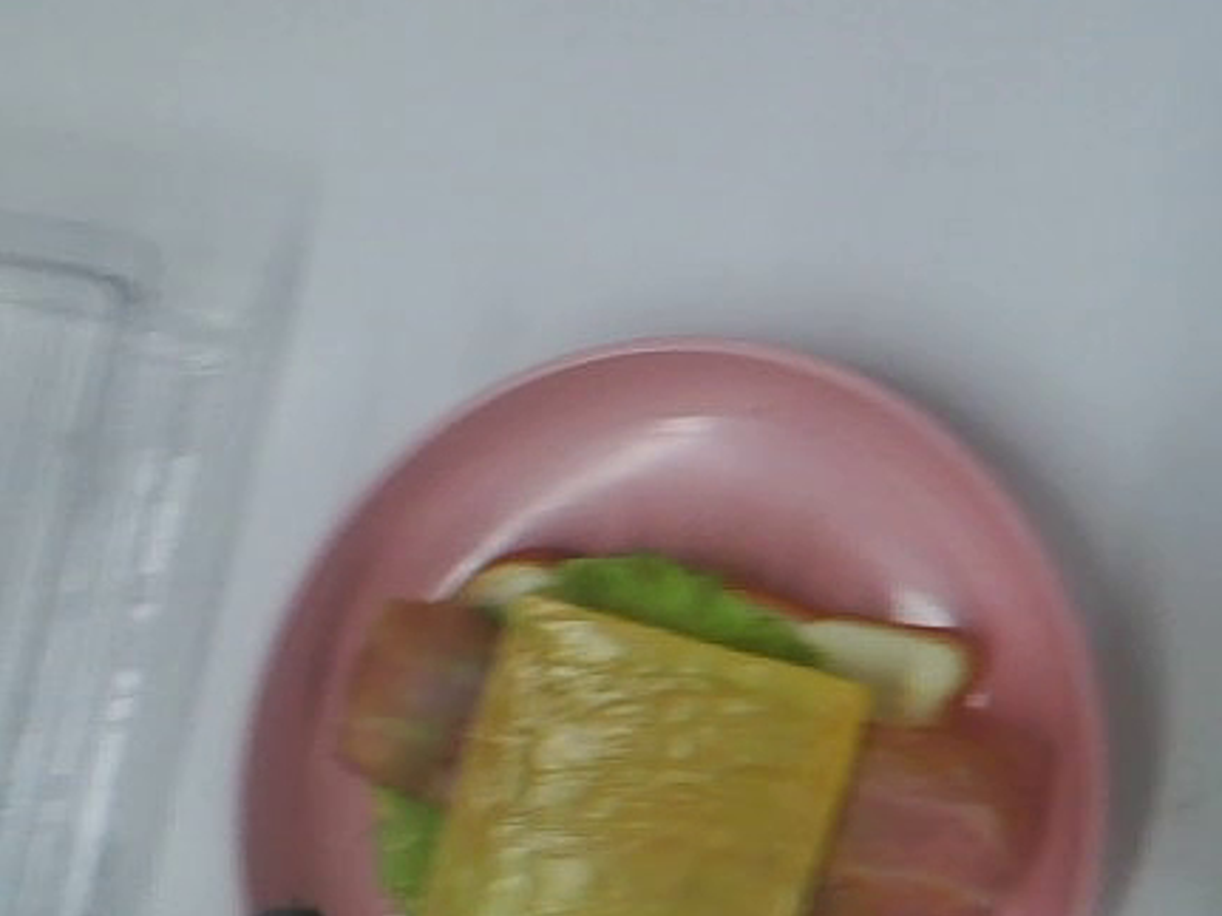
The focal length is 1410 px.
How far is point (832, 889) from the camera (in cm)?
30.2
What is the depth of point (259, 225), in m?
0.387
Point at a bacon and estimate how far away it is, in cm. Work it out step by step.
Location: (418, 670)
Edges: (385, 783), (441, 602)
Apparent size = √((441 - 385)² + (783 - 602)²) = 189 px
Physical size ≈ 4.4 cm
Distance = focal length · physical size / apparent size = 1410 · 4.4 / 189 = 32.8 cm
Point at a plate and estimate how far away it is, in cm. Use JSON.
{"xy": [764, 466], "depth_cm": 34.5}
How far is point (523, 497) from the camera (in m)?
0.355
